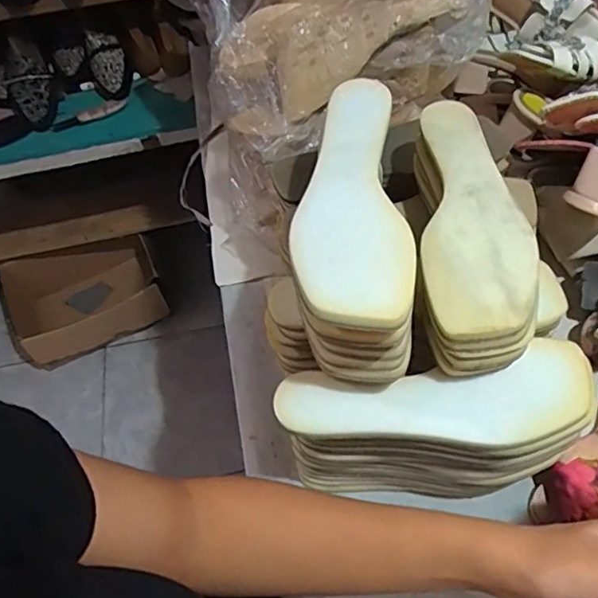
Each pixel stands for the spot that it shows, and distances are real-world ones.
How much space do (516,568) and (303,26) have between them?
508mm

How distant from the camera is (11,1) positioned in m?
1.060

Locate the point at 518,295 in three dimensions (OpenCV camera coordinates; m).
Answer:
(0.155, -0.003, 0.403)

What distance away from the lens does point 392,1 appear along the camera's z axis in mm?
581

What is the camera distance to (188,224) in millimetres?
1590

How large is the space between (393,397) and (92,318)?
120.6 centimetres

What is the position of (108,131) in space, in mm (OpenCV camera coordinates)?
(-380, -335, 1181)

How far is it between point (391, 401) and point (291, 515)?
0.410 ft

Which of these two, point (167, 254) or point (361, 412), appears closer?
point (361, 412)

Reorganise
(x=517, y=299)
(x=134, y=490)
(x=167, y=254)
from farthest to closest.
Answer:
1. (x=167, y=254)
2. (x=517, y=299)
3. (x=134, y=490)

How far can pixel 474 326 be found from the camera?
391 millimetres

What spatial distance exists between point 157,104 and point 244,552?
40.48 inches

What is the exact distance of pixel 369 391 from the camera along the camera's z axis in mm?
452

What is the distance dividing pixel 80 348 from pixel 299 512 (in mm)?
1330

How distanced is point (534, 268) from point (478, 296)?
5.3 cm

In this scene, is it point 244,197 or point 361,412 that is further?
point 244,197

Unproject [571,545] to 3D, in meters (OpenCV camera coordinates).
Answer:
(0.149, 0.134, 0.313)

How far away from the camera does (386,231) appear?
1.290 ft

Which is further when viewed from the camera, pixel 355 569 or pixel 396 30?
pixel 396 30

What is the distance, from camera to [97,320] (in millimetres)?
1501

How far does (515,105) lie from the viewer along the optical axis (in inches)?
27.65

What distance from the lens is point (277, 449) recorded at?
2.013 ft

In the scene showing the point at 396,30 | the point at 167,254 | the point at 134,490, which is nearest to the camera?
the point at 134,490
